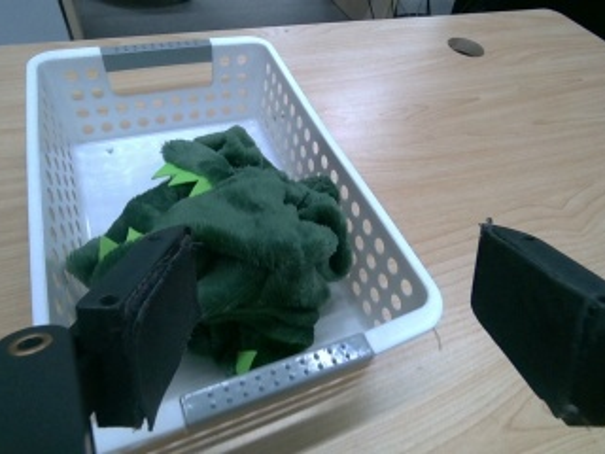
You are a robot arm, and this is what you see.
Prompt: Distance of the spot at pixel (322, 112) relative to the white perforated basket located at (384, 275), in m?
Response: roughly 0.221 meters

Prompt: Work out how far the spot at pixel (178, 292) is from the camera's viewpoint. I need it in m.
Response: roughly 0.088 meters

Prompt: Relative to the camera, is the white perforated basket located at (384, 275) nearer than the crumpled dark green plush cloth located at (261, 235)? Write 1 for yes and 0 for no.
Response: 0

Prompt: How much more depth does the spot at pixel (78, 67) have than the spot at pixel (210, 309), in m?
Response: roughly 0.102 meters

Prompt: Range to the small dark round grommet located at (466, 48), in m?
Response: roughly 0.531 meters

Prompt: I'd like to know the distance between the small dark round grommet located at (466, 48) and the crumpled dark green plush cloth located at (261, 235). I need it in m.
Response: roughly 0.478 meters

